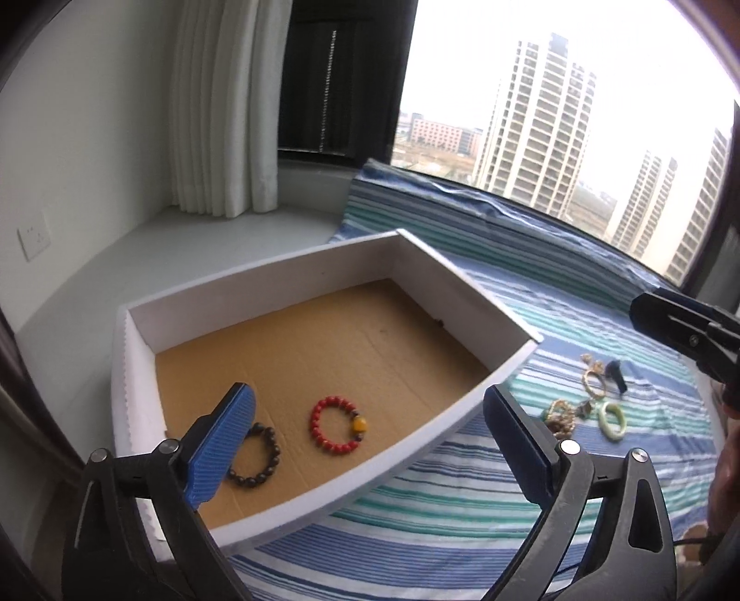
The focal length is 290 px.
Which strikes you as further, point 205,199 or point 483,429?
point 205,199

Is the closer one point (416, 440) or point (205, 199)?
point (416, 440)

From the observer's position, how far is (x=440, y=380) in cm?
38.5

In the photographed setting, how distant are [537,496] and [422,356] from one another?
1.169ft

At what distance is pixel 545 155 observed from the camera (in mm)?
634

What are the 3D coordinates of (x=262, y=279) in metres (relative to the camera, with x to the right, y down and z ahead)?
(-0.151, -0.040, 0.393)

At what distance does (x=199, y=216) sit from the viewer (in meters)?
0.69

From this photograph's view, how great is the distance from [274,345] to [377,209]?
450 millimetres

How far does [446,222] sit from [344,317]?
38.2cm

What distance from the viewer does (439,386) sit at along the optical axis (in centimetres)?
37.5

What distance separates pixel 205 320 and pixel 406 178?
0.59 m

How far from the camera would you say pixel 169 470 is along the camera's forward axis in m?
0.05

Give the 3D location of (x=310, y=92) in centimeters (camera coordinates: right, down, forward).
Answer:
(-17.1, -64.0, 66.6)

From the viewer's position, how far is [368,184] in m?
0.67

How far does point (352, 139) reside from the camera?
0.73m

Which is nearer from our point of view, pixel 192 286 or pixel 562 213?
pixel 192 286

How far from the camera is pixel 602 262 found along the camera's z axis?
1.919ft

